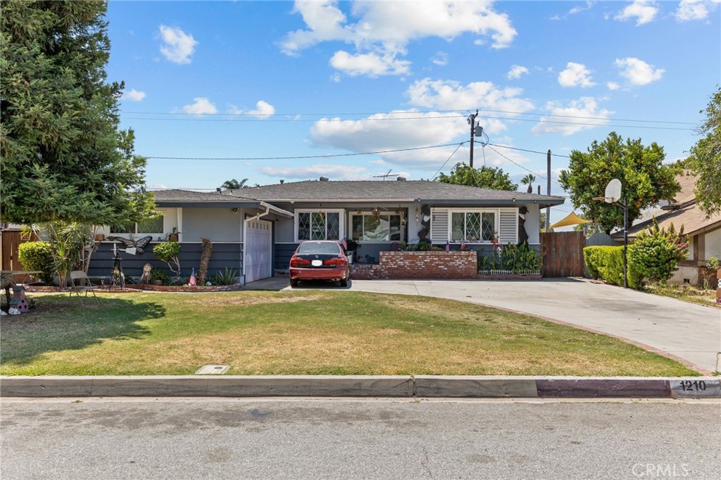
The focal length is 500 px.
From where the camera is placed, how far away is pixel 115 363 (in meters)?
6.01

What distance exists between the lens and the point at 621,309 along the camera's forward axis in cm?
1147

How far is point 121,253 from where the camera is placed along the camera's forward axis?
15578 millimetres

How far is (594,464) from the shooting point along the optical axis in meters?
3.71

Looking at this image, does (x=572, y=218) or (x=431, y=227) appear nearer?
(x=431, y=227)

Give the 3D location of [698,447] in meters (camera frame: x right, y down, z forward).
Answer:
(2.72, 1.67, 4.03)

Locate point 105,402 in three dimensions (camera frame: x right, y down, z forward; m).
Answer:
(-2.63, 1.68, 5.18)

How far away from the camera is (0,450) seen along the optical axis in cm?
393

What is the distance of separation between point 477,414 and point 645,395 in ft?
6.84

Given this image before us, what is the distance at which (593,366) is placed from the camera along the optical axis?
6.02 metres

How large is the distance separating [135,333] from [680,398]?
290 inches

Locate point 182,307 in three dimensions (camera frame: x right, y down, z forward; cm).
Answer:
(-369, 140, 1034)

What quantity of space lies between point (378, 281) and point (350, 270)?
139cm

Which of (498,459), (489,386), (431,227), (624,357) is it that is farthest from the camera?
(431,227)

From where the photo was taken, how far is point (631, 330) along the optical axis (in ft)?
28.8

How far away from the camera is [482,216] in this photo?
19859 mm

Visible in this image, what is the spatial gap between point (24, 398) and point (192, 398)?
5.90 feet

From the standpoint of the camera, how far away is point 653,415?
16.0ft

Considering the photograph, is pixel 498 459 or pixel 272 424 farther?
pixel 272 424

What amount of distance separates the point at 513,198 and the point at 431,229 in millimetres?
3351

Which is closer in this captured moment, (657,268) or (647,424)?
(647,424)

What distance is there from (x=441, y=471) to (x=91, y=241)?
1323 cm

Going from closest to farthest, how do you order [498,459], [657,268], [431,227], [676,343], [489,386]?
[498,459] → [489,386] → [676,343] → [657,268] → [431,227]
